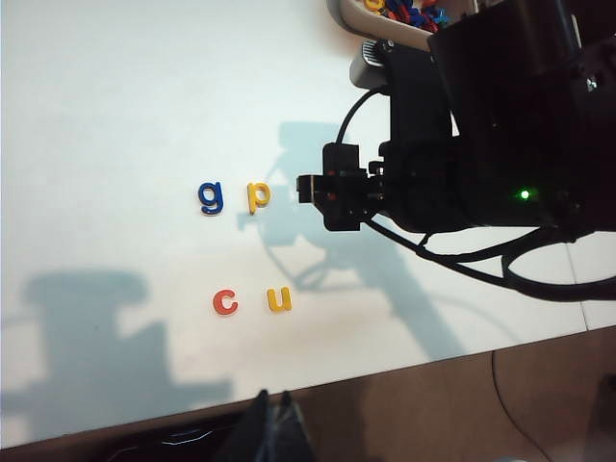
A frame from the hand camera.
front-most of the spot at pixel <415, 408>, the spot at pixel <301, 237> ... the spot at pixel <301, 237>
